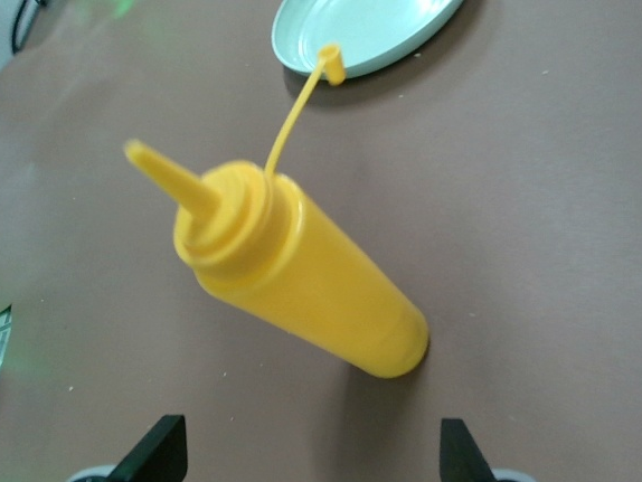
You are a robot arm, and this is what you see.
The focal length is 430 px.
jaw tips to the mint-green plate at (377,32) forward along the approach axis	23.9 centimeters.
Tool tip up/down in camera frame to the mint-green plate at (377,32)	Up.
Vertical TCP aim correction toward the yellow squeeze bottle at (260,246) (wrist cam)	Up.
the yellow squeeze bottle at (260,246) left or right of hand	Left.
